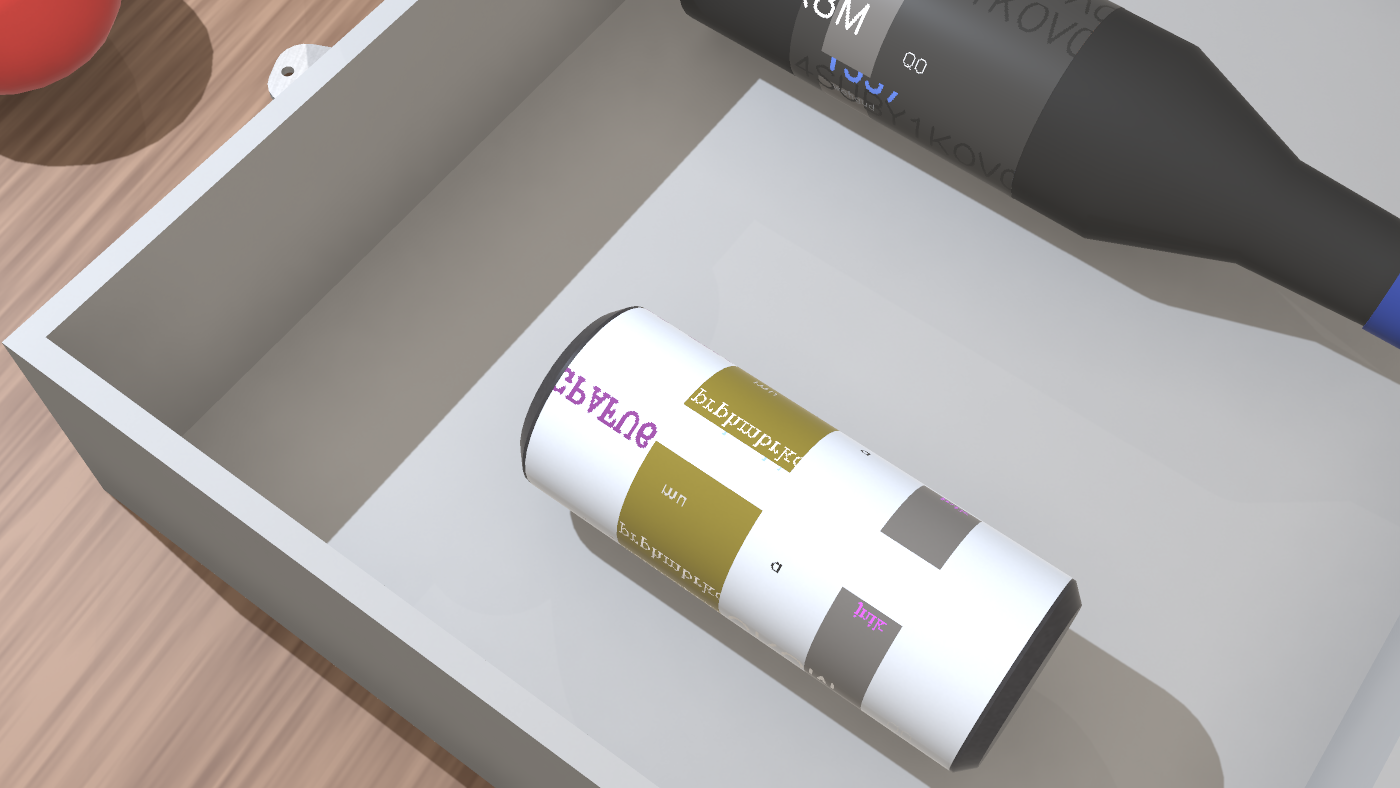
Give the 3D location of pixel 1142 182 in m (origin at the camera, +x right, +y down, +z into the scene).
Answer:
(0.117, -0.056, 0.425)

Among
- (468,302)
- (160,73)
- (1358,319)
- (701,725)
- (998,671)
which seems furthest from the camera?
(160,73)

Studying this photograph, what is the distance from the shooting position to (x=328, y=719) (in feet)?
1.307

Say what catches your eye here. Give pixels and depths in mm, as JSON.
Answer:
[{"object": "can", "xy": [797, 533], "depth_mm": 366}]

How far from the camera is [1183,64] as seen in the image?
0.426 m

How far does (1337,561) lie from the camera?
42.0 cm

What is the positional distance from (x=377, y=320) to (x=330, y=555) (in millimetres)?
127

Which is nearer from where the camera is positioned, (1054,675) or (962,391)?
(1054,675)

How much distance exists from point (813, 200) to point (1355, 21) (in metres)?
0.189

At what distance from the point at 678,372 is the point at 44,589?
17.5 centimetres

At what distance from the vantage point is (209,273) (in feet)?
1.325

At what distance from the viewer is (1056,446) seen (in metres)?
0.436

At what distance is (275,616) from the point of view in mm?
406

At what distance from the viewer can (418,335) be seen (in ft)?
1.477

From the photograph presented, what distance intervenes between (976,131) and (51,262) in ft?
0.872

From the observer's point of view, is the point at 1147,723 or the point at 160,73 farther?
the point at 160,73

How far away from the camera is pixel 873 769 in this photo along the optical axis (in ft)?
1.283

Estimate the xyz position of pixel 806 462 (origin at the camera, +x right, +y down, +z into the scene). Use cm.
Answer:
(2.5, 1.6, 37.3)
